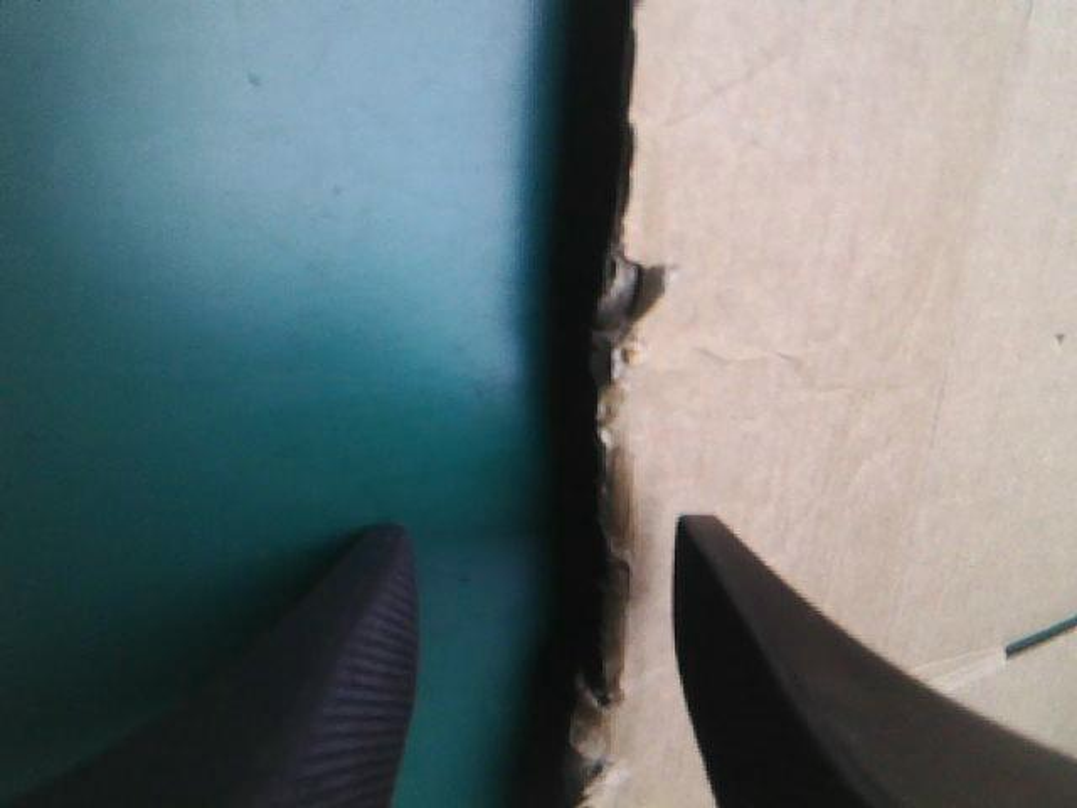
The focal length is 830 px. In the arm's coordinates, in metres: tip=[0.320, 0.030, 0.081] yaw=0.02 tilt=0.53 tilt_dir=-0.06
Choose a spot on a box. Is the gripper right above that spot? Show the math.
Box: at (842, 337)
Spot straight below the gripper: (504, 542)
Error right in the picture: about 0.070 m
Error up in the picture: about 0.019 m
Picture right, in the arm's axes = (cos(yaw), sin(yaw)) = (cos(0.02), sin(0.02)) = (1.000, 0.020)
Picture up, in the arm's axes = (-sin(yaw), cos(yaw)) = (-0.020, 1.000)
Move = error right * picture right + error up * picture up = 0.070 * (1.000, 0.020) + 0.019 * (-0.020, 1.000) = (0.070, 0.020) m
Target = tip + move = (0.320, 0.030) + (0.070, 0.020) = (0.390, 0.050) m
Length of the move = sqrt(0.070^2 + 0.020^2) = 0.073 m
Lined up (within 0.02 m)? 0.073 >= 0.02, so no
